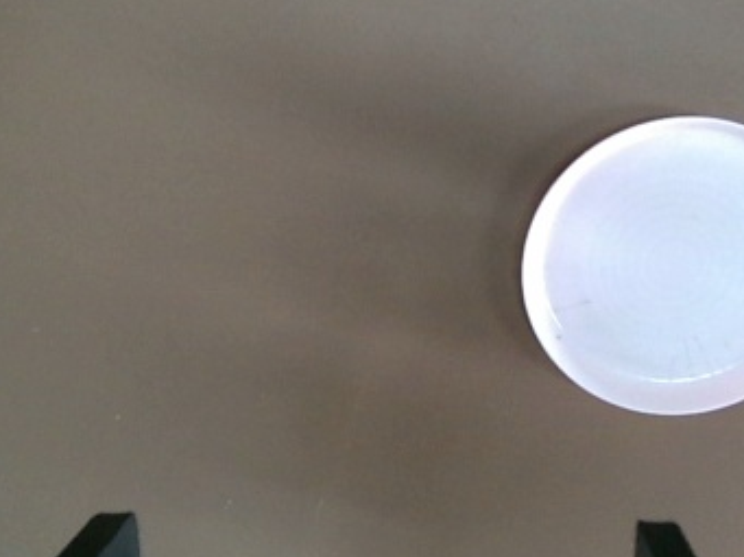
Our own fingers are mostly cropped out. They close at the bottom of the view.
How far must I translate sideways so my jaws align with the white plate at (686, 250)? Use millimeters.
Around 155 mm right.
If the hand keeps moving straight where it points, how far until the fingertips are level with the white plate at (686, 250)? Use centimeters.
The white plate at (686, 250): 34.2 cm.
